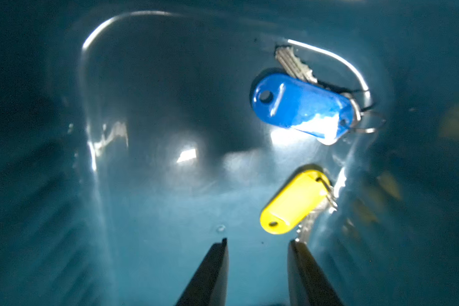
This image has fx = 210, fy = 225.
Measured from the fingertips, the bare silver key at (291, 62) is 81 mm away.
